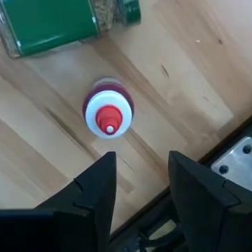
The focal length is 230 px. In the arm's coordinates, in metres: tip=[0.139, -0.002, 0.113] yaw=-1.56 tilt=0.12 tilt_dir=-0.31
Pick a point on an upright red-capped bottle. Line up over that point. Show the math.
Upright red-capped bottle: pixel (108, 116)
Spot straight below the gripper: (130, 113)
Gap right in the picture ≈ -0.020 m
Gap up in the picture ≈ 0.011 m
Picture right, in the arm's axes = (cos(yaw), sin(yaw)) = (cos(-1.56), sin(-1.56)) = (0.011, -1.000)
Picture up, in the arm's axes = (-sin(yaw), cos(yaw)) = (1.000, 0.011)
Move = gap right × picture right + gap up × picture up = -0.020 × (0.011, -1.000) + 0.011 × (1.000, 0.011) = (0.011, 0.020) m
Target = tip + move = (0.139, -0.002) + (0.011, 0.020) = (0.150, 0.018) m
Length of the move = √(0.011² + 0.020²) = 0.023 m
Lined up before moving (within 0.02 m)? 0.023 ≥ 0.02, so no
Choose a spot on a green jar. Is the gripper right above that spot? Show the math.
Green jar: pixel (63, 21)
Spot straight below the gripper: (130, 113)
Gap right in the picture ≈ -0.051 m
Gap up in the picture ≈ 0.077 m
Picture right, in the arm's axes = (cos(yaw), sin(yaw)) = (cos(-1.56), sin(-1.56)) = (0.011, -1.000)
Picture up, in the arm's axes = (-sin(yaw), cos(yaw)) = (1.000, 0.011)
Move = gap right × picture right + gap up × picture up = -0.051 × (0.011, -1.000) + 0.077 × (1.000, 0.011) = (0.076, 0.052) m
Target = tip + move = (0.139, -0.002) + (0.076, 0.052) = (0.215, 0.050) m
Length of the move = √(0.076² + 0.052²) = 0.092 m
Lined up (within 0.02 m)? 0.092 ≥ 0.02, so no
